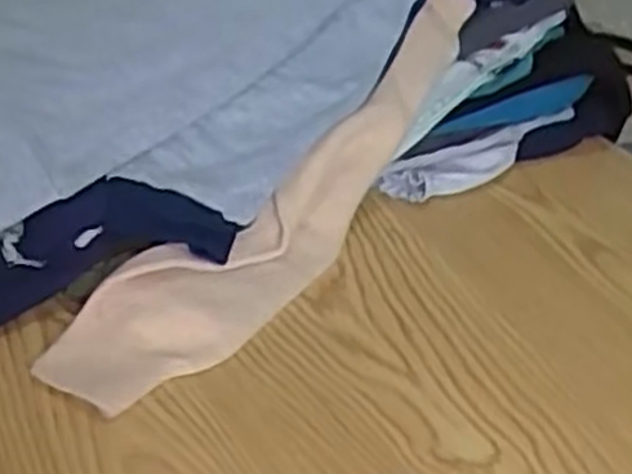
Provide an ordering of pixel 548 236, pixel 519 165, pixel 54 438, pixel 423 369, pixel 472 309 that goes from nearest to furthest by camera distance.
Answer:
pixel 54 438, pixel 423 369, pixel 472 309, pixel 548 236, pixel 519 165

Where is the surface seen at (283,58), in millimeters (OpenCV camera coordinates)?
(-25, -122, 661)

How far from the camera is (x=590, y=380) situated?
0.558 meters

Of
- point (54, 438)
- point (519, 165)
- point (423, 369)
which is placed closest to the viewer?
point (54, 438)

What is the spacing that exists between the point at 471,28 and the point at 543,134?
104mm

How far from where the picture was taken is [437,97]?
731 mm

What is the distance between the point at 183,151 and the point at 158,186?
0.099ft

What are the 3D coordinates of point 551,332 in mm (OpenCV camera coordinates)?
(144, 62, 598)

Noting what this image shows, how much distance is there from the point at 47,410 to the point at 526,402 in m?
0.269

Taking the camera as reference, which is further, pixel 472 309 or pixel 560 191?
pixel 560 191

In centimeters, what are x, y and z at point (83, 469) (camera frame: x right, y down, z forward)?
(-12.0, 12.0, 45.6)

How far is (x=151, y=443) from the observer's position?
0.472 m

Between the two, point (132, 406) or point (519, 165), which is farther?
point (519, 165)

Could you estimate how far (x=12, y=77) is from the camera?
609mm

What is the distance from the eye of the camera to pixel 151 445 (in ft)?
1.546

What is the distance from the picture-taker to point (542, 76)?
0.779m

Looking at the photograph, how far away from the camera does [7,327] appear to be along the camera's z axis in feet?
1.771

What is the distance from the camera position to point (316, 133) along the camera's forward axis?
64.9cm

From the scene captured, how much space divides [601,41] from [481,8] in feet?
0.423

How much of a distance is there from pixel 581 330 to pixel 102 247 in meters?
0.306

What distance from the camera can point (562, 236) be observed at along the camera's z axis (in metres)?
0.693

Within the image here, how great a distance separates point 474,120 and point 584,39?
6.01 inches

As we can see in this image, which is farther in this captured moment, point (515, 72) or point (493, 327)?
point (515, 72)
